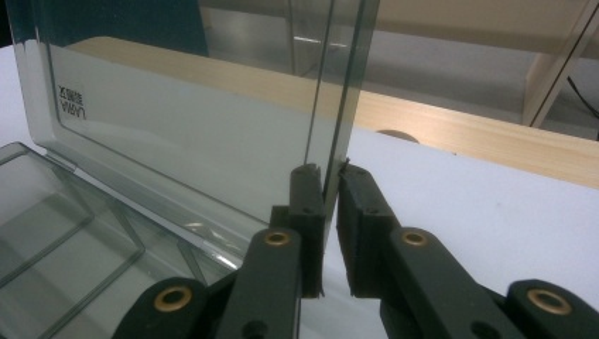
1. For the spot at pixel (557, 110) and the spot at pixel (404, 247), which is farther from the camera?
the spot at pixel (557, 110)
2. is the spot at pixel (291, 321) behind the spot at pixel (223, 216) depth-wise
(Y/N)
N
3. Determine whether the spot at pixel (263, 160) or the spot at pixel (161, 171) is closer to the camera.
the spot at pixel (263, 160)
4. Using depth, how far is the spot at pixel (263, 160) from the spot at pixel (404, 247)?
3.6 inches
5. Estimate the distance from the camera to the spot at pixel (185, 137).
6.5 inches
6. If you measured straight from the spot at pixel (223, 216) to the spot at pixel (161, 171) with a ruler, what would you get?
1.8 inches
